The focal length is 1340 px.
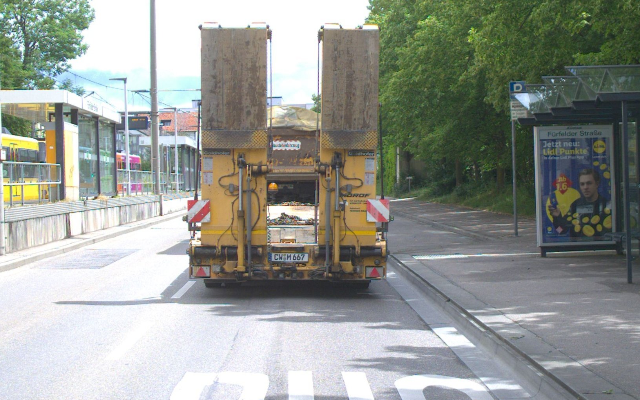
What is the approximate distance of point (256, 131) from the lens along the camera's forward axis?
16444 mm

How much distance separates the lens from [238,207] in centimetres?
1657

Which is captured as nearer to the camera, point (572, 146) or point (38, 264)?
point (572, 146)

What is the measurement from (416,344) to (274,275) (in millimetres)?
4196

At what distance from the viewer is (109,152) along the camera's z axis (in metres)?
37.9

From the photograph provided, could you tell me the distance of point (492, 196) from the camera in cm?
6067

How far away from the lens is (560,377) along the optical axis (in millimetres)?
9472

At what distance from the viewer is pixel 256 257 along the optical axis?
16628 mm

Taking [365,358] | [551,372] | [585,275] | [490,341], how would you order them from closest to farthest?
[551,372], [365,358], [490,341], [585,275]

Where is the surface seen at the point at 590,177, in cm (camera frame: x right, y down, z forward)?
(449, -37, 2235)

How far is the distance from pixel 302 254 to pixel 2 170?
9.66 metres

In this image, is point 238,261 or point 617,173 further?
point 617,173

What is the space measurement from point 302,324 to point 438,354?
2576 mm

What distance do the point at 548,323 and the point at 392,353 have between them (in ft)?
5.60

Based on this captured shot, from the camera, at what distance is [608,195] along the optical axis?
22.3m

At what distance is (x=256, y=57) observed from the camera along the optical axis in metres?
16.4

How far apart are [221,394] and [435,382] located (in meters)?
1.71

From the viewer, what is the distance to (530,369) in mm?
10284

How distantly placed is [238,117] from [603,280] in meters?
5.16

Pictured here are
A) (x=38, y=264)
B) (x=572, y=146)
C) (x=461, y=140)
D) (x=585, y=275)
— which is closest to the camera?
(x=585, y=275)

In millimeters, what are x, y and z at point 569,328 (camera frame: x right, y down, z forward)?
(2275, 1159, 12268)

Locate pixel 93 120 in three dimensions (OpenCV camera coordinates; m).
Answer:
(-5.93, -2.05, 35.04)

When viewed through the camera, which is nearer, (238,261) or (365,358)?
(365,358)
